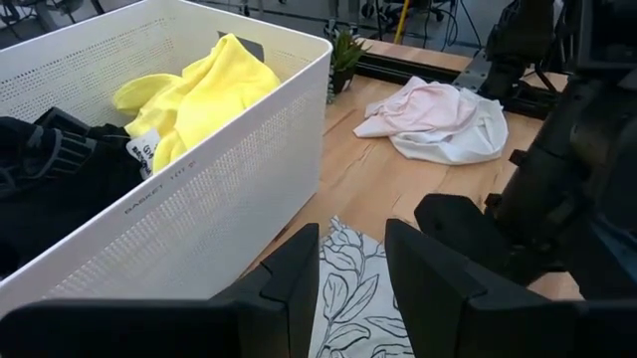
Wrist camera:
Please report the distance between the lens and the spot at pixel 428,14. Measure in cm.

265.2 centimeters

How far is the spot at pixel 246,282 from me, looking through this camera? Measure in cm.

6.5 centimeters

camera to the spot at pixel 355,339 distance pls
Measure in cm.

29.0 centimeters

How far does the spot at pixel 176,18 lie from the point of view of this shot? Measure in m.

0.419 meters

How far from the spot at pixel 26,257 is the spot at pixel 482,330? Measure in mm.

329 millimeters

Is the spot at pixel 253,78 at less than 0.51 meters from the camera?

yes

